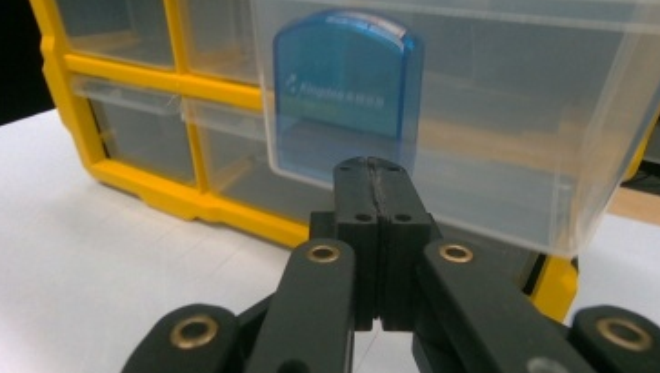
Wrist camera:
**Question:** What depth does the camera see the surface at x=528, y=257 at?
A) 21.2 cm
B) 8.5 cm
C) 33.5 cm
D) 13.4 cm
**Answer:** A) 21.2 cm

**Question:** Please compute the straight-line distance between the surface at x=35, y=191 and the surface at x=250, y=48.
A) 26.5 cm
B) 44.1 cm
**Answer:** A) 26.5 cm

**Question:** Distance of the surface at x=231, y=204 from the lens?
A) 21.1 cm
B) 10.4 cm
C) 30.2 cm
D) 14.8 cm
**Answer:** C) 30.2 cm

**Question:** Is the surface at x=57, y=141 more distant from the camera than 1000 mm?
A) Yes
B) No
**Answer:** B) No

